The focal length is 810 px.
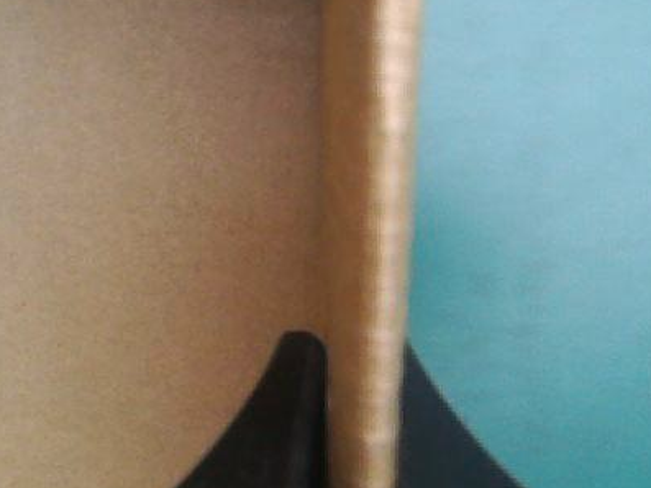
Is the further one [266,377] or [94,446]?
[94,446]

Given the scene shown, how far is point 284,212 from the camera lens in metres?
0.166

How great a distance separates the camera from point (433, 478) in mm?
82

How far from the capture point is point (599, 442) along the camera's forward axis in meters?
0.187

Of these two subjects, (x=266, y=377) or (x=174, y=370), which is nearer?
(x=266, y=377)

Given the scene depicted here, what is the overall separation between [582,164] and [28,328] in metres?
0.122

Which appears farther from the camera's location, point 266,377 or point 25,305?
point 25,305

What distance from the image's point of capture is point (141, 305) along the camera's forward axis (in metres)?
0.170

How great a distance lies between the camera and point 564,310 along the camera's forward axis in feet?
0.592

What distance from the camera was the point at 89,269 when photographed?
0.550ft

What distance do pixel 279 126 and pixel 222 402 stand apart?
60 mm

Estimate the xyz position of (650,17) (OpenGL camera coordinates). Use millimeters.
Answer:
(68, 48, -168)

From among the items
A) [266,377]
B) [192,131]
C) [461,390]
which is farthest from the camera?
[461,390]

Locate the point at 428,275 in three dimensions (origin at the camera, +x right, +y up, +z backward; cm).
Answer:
(2.2, -0.7, -17.7)

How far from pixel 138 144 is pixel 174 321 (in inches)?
1.49

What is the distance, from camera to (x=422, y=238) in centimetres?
17.5

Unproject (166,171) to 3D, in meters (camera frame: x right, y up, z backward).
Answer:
(-0.032, 0.015, -0.162)

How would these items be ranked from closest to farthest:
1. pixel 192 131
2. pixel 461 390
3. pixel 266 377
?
pixel 266 377 → pixel 192 131 → pixel 461 390

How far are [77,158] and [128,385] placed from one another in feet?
0.162

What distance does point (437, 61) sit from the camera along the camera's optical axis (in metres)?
0.167

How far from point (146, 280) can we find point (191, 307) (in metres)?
0.011

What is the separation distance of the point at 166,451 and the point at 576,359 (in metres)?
0.091

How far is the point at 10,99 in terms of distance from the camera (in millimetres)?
157
